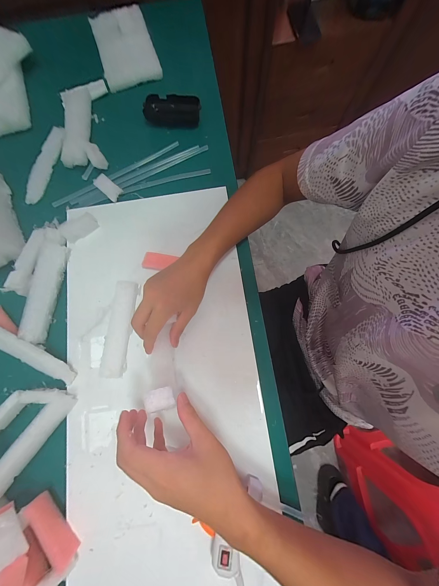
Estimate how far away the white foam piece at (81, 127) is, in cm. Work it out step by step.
Opposite edges: (79, 86), (99, 169)
Actual span ≈ 17.2 cm
Span in the image = √((99 − 79)² + (169 − 86)²) = 85 px
Focal length ≈ 220 px
Distance = focal length × actual span / span in the image = 220 × 17.2 / 85 = 44.5 cm
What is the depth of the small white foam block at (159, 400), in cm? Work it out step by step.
Opposite edges: (144, 404), (174, 396)
Actual span ≈ 3.4 cm
Span in the image = √((174 − 144)² + (404 − 396)²) = 31 px
Distance = focal length × actual span / span in the image = 220 × 3.4 / 31 = 24.1 cm
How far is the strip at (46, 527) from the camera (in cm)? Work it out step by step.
Opposite edges: (33, 499), (71, 564)
Actual span ≈ 10.0 cm
Span in the image = √((71 − 33)² + (564 − 499)²) = 75 px
Distance = focal length × actual span / span in the image = 220 × 10.0 / 75 = 29.3 cm
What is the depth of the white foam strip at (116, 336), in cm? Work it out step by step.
Opposite edges: (127, 281), (109, 378)
Actual span ≈ 15.9 cm
Span in the image = √((127 − 109)² + (378 − 281)²) = 99 px
Distance = focal length × actual span / span in the image = 220 × 15.9 / 99 = 35.3 cm
